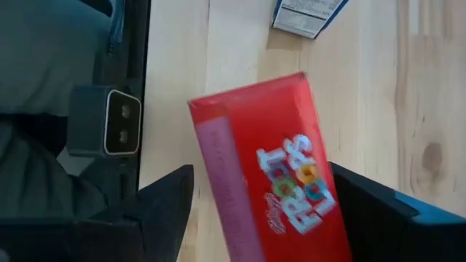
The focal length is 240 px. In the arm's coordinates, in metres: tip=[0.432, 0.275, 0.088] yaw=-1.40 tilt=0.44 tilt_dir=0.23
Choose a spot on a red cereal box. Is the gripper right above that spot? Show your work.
Red cereal box: at (266, 171)
Spot straight below the gripper: (259, 171)
Offset right in the picture ≈ 0.000 m
Offset up in the picture ≈ 0.003 m
Picture right, in the arm's axes = (cos(yaw), sin(yaw)) = (cos(-1.40), sin(-1.40)) = (0.170, -0.985)
Picture up, in the arm's axes = (-sin(yaw), cos(yaw)) = (0.985, 0.170)
Move = offset right × picture right + offset up × picture up = 0.000 × (0.170, -0.985) + 0.003 × (0.985, 0.170) = (0.003, 0.001) m
New position = tip + move = (0.432, 0.275) + (0.003, 0.001) = (0.435, 0.276) m
Distance to move = √(0.003² + 0.001²) = 0.003 m
Lined up (within 0.02 m)? 0.003 < 0.02, so yes
